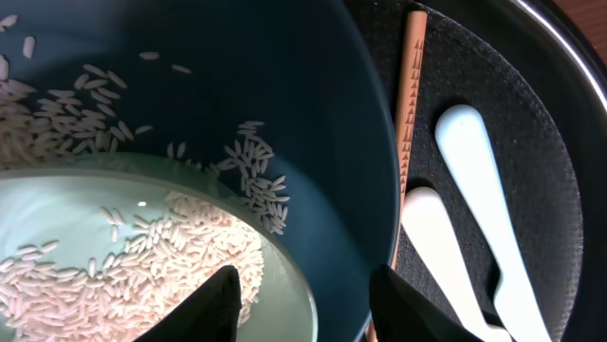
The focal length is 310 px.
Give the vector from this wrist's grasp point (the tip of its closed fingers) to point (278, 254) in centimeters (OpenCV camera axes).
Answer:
(-1.0, -0.1, 2.8)

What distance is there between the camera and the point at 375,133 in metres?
0.085

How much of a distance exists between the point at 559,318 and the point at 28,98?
0.879ft

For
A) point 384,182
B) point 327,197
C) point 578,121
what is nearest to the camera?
point 384,182

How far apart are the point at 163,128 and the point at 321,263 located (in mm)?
75

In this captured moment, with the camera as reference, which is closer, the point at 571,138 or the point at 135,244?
the point at 135,244

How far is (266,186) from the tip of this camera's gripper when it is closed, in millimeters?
39

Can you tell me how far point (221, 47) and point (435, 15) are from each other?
8.4 centimetres

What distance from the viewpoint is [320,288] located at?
118mm

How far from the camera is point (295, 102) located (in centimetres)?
10.3

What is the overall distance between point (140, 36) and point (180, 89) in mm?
19

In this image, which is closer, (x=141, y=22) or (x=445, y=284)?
(x=141, y=22)

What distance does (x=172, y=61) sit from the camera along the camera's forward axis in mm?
98

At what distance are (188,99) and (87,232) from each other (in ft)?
0.202

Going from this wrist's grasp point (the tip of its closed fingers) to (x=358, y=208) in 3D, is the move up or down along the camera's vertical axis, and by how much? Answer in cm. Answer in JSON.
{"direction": "up", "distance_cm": 2.2}

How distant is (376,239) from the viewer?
9.9 centimetres

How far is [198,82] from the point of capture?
0.103m

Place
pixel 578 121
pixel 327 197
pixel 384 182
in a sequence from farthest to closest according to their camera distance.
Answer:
pixel 578 121 > pixel 327 197 > pixel 384 182

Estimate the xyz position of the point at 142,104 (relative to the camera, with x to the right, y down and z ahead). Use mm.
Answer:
(-54, -23, 101)

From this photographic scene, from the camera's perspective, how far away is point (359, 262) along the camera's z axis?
105mm

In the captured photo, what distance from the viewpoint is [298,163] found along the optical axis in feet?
0.374

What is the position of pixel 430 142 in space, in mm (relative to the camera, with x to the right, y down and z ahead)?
(54, -13, 133)

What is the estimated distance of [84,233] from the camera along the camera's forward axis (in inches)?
4.38

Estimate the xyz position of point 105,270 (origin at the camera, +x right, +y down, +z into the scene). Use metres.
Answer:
(-0.077, 0.037, 0.117)

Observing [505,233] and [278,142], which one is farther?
[505,233]

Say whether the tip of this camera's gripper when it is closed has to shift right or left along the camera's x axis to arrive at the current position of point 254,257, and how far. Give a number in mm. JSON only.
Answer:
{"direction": "left", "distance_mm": 20}

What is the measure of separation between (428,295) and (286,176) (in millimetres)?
100
